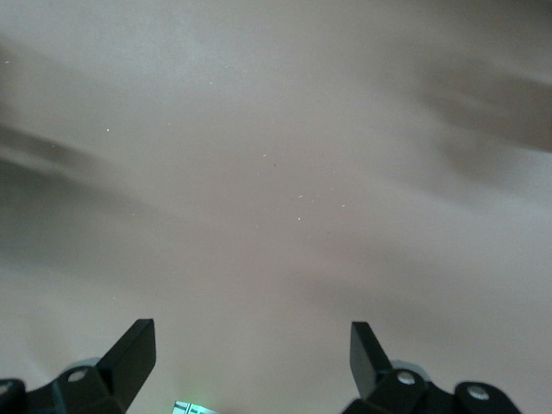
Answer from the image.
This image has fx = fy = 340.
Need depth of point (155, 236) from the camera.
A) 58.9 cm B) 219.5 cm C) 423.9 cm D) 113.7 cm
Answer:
A)
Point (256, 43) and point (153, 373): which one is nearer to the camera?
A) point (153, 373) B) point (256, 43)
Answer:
B)
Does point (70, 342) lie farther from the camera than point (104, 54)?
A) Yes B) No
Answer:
A)
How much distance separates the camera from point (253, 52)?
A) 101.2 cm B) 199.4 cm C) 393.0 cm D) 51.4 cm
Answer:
D)
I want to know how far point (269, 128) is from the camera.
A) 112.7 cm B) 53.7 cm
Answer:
B)
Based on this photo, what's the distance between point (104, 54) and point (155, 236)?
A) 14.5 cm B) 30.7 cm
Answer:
B)
